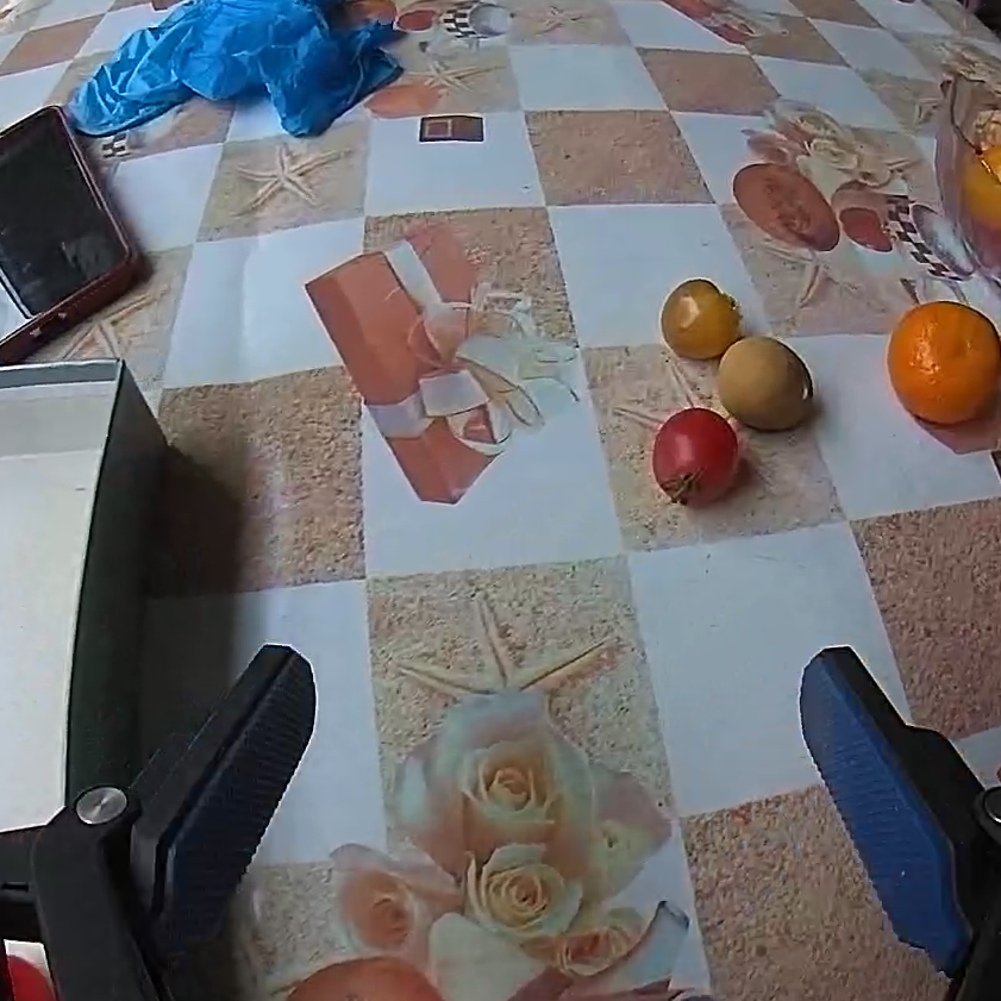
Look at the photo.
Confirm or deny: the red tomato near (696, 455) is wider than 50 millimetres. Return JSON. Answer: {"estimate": false}
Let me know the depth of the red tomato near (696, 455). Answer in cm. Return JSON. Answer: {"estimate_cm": 17.7}
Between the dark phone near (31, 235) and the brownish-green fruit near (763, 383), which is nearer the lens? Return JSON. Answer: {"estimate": "brownish-green fruit"}
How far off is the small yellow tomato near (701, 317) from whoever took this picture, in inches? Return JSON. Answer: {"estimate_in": 8.0}
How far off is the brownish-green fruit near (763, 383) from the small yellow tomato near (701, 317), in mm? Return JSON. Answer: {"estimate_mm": 28}
